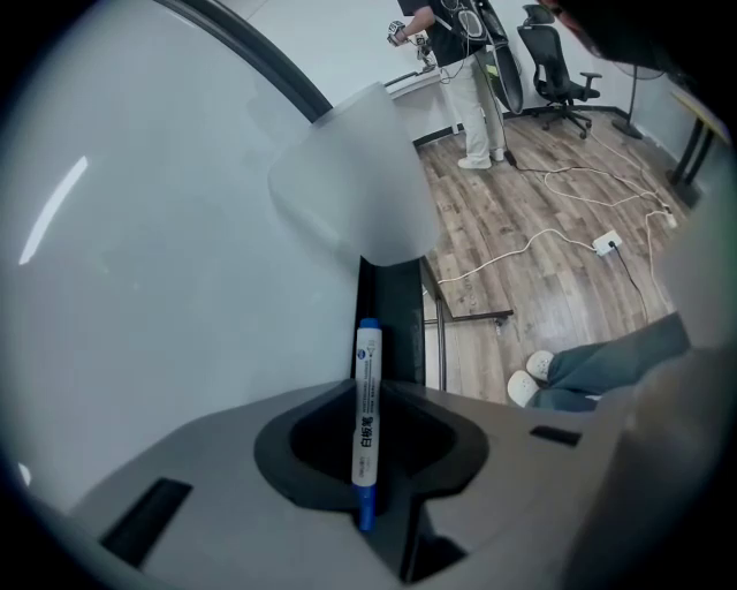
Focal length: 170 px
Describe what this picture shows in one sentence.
A wrist camera looks down past a gripper at a white and blue marker beside a large whiteboard, with people, an office chair and cables in the room beyond.
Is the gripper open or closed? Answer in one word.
Open
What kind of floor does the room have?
The room has a wood-look plank floor.
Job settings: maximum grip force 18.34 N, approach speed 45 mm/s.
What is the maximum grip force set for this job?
18.34 N
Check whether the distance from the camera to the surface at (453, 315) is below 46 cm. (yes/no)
no
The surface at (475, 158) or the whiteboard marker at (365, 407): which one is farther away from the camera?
the surface at (475, 158)
